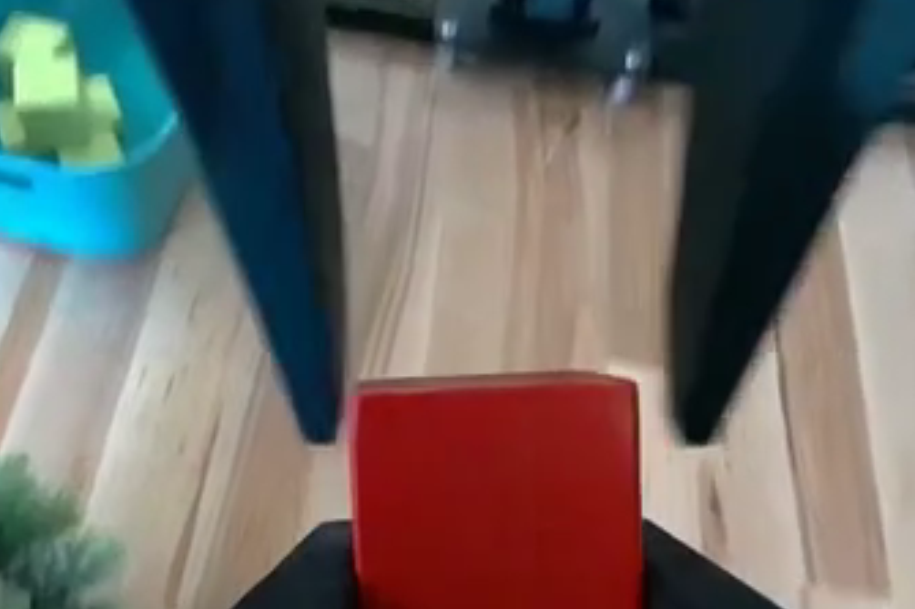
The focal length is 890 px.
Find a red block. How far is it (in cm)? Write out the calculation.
Position in the image: (495, 457)
Edge pixels: (356, 536), (640, 526)
Span in pixels = √((640 − 356)² + (536 − 526)²) = 284 px
True span ≈ 2.9 cm
Distance from the camera = focal length × true span / span in pixels = 890 × 2.9 / 284 = 9.1 cm
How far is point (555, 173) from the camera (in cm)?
49.3
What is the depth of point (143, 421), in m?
0.397
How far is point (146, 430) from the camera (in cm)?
39.5
